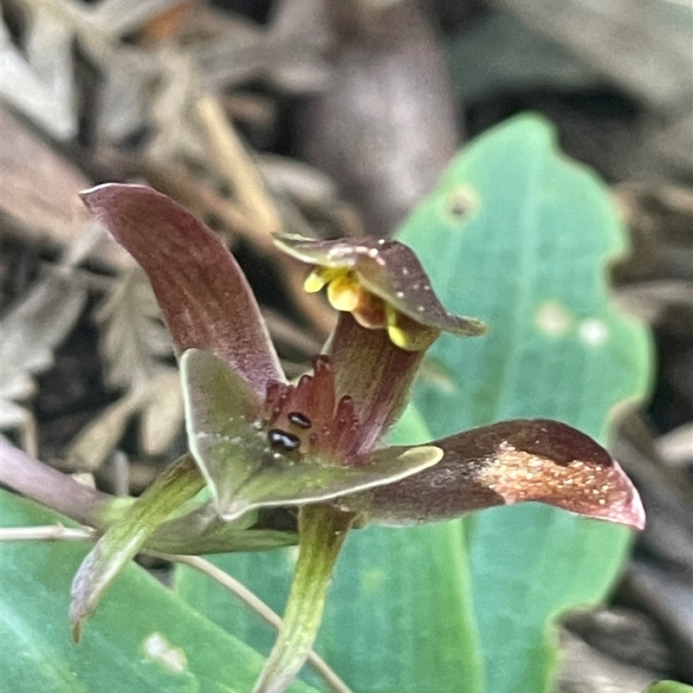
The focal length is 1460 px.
d(the green sepal seen at x=129, y=536, the brown dead leaf seen at x=132, y=333) (m) = 0.033
the dark maroon petal seen at x=509, y=476 camera distance (m) = 0.068
the brown dead leaf seen at x=132, y=333 distance to camera (m) = 0.096
camera-to-green sepal seen at x=129, y=536 distance (m) = 0.065
measured distance pixel x=263, y=113 to the dark maroon petal seen at x=509, y=476 (m) = 0.064
